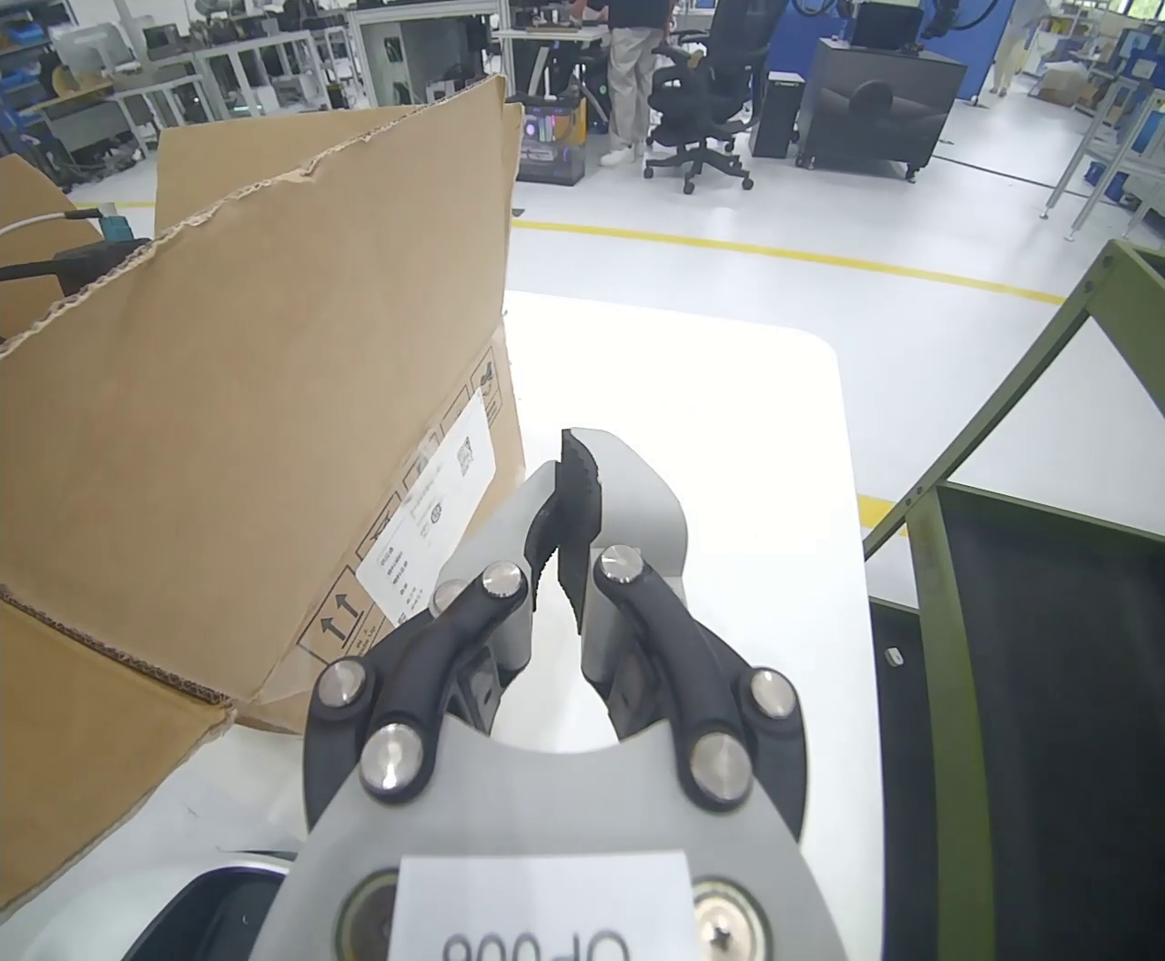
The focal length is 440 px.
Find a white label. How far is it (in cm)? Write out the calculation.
Location: (601, 905)
Opposite edges: (394, 906), (692, 906)
Size in pixels = 692 - 394 = 298 px
Actual size ≈ 3.2 cm
Distance from the camera = focal length × actual size / size in pixels = 440 × 3.2 / 298 = 4.7 cm
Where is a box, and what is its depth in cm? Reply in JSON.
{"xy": [216, 429], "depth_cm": 9.5}
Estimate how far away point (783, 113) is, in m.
2.63
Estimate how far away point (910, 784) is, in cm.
45.8
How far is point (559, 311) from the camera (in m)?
0.57
